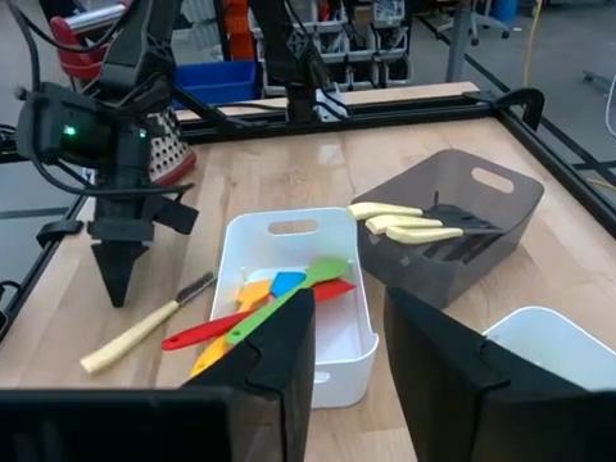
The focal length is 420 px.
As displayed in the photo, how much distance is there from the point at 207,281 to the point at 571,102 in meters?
3.11

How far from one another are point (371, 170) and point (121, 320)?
0.42 m

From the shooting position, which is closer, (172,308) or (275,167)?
(172,308)

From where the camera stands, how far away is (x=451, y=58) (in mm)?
2614

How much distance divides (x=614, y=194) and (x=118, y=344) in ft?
7.42

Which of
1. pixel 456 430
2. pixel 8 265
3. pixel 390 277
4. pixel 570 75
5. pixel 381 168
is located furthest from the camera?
pixel 570 75

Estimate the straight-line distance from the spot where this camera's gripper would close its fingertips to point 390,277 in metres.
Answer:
0.35

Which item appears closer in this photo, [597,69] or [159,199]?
[159,199]

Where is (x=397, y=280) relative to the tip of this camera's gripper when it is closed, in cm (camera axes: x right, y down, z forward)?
(8.4, 3.4, 33.0)

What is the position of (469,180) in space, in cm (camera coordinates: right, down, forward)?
(20.9, -6.6, 53.4)

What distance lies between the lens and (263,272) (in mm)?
485

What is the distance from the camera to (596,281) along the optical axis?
45.2cm

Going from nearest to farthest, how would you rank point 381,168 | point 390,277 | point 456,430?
point 456,430, point 390,277, point 381,168

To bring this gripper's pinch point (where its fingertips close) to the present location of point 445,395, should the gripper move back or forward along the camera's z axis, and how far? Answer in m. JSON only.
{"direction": "back", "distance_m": 0.041}

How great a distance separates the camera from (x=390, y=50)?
2316mm

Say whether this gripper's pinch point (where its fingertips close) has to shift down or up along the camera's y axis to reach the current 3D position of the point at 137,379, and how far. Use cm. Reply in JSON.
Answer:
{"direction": "down", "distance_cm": 12.4}

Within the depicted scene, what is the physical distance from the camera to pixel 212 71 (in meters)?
2.48

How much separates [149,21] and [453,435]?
0.50 m

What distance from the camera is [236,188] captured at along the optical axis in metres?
0.65

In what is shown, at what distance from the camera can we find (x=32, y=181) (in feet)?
7.75

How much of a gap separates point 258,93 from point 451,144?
1.92 metres

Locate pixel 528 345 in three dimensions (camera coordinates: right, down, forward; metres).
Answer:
(0.187, 0.097, 0.348)

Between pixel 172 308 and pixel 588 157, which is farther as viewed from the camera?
pixel 588 157

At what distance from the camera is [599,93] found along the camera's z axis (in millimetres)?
2832

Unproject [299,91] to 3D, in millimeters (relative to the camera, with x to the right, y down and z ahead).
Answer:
(-15, -251, 742)

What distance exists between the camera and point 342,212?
17.77 inches

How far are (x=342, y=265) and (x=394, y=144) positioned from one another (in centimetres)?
34.7
